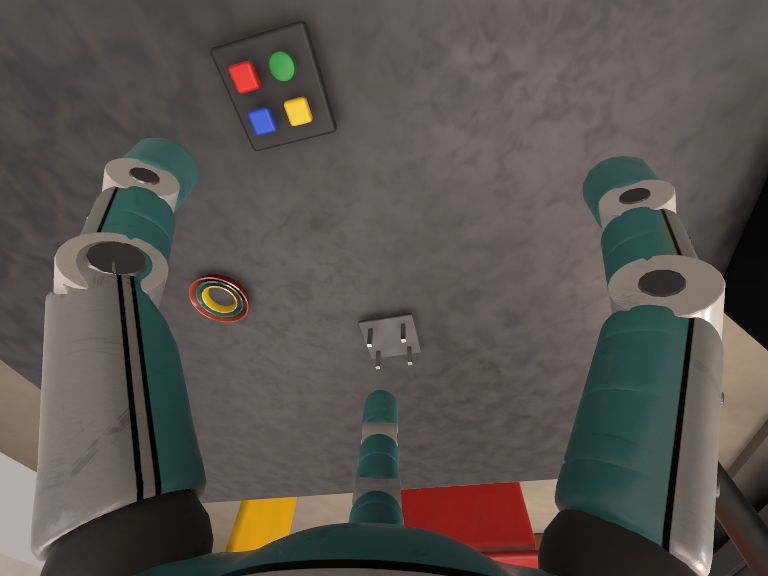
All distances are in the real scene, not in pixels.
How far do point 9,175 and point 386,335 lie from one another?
60.4cm

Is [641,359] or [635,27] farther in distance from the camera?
[635,27]

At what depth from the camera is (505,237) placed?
51.1cm

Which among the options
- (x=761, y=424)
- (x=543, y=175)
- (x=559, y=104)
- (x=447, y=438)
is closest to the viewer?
(x=559, y=104)

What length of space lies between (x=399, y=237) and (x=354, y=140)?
0.15 meters

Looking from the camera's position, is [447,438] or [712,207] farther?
[447,438]

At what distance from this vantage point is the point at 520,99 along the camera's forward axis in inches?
15.77

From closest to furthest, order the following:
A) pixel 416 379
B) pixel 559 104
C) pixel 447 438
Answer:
pixel 559 104 < pixel 416 379 < pixel 447 438

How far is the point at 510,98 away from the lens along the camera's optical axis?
1.314 feet

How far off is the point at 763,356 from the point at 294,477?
2.74 meters

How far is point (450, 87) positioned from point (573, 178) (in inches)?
8.08

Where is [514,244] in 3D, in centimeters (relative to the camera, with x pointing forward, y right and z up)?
(51.8, 19.9, 6.6)

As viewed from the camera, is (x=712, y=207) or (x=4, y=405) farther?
(x=4, y=405)

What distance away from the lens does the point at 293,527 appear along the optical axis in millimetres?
3989

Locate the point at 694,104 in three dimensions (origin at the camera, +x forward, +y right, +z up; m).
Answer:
(0.398, 0.364, 0.215)

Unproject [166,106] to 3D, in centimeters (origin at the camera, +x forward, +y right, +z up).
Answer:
(41.7, -26.7, 22.3)

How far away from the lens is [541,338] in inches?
25.06

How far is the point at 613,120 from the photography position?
1.348 ft

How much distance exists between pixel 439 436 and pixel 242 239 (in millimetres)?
662

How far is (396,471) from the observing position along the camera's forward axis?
0.458ft

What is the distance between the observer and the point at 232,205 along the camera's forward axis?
494mm

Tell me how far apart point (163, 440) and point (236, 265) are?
553 millimetres

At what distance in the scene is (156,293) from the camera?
6.9 centimetres
